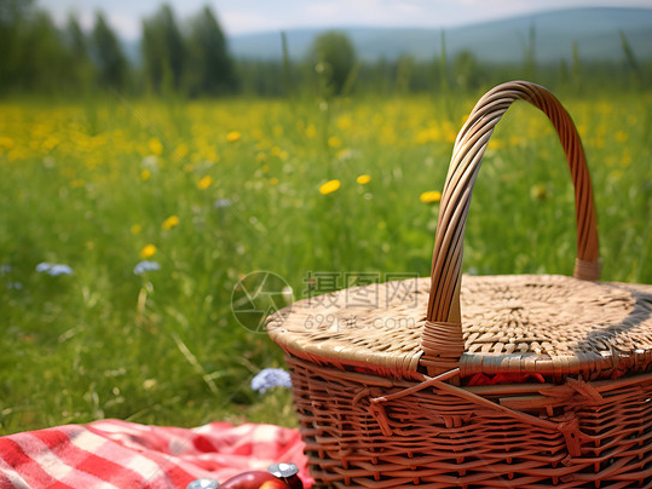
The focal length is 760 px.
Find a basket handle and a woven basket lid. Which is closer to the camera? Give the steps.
Basket handle: at (459, 207), depth ~ 54.9 cm
Woven basket lid: at (518, 326), depth ~ 63.6 cm
Depths: 54.9 < 63.6
Closer: basket handle
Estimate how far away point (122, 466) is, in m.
0.766
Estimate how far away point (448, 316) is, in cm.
53.9
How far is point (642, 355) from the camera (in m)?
0.539
